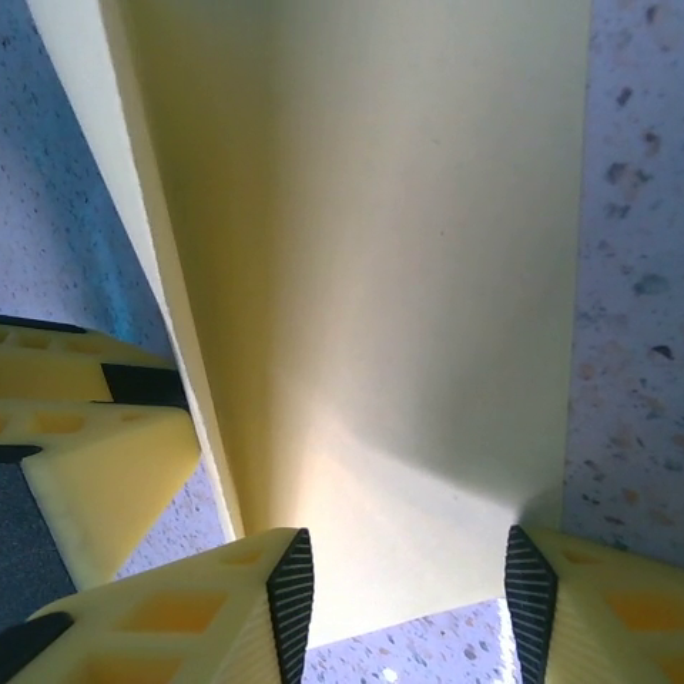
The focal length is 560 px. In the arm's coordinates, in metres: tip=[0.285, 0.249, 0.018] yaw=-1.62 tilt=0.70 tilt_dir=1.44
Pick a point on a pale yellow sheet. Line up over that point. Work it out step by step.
Pale yellow sheet: pixel (345, 177)
Spot straight below the gripper: (452, 517)
Offset right in the image ≈ -0.023 m
Offset up in the image ≈ 0.058 m
Image right, in the arm's axes = (cos(yaw), sin(yaw)) = (cos(-1.62), sin(-1.62)) = (-0.049, -0.999)
Image up, in the arm's axes = (-sin(yaw), cos(yaw)) = (0.999, -0.049)
Move = offset right · image right + offset up · image up = -0.023 · (-0.049, -0.999) + 0.058 · (0.999, -0.049) = (0.059, 0.020) m
Target = tip + move = (0.285, 0.249) + (0.059, 0.020) = (0.344, 0.269) m
Length of the move = √(0.059² + 0.020²) = 0.062 m
Already lined up (within 0.02 m)? 0.062 ≥ 0.02, so no
